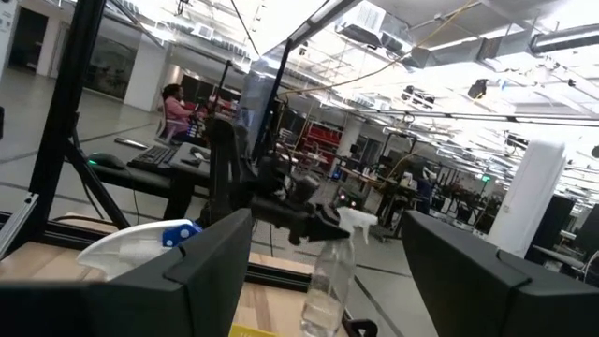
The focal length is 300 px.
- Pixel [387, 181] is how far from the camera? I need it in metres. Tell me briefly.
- I'd say 5.29 m.
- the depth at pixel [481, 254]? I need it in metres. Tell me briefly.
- Close to 0.07 m.
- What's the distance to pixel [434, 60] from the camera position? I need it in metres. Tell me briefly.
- About 4.44 m.
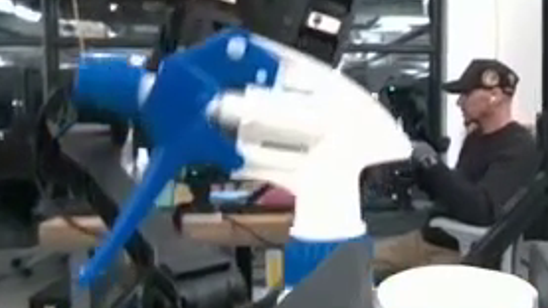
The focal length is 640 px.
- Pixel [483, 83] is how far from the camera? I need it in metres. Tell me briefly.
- I'd say 2.31 m.
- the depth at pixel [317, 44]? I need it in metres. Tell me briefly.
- Close to 0.42 m.
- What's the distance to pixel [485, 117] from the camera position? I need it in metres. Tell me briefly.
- About 2.32 m.
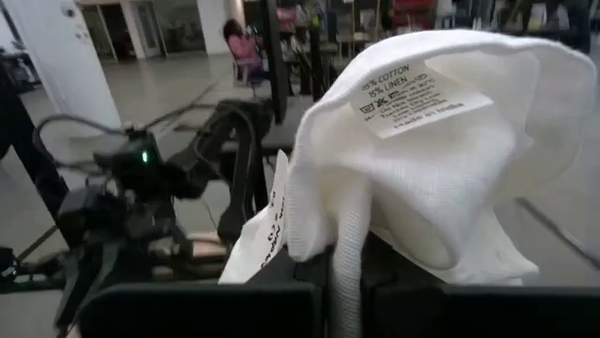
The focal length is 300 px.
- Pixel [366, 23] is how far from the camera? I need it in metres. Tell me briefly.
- I'd say 5.17 m.
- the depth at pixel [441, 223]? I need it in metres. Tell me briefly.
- Close to 0.08 m.
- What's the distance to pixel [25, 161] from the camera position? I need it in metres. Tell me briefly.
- About 0.57 m.
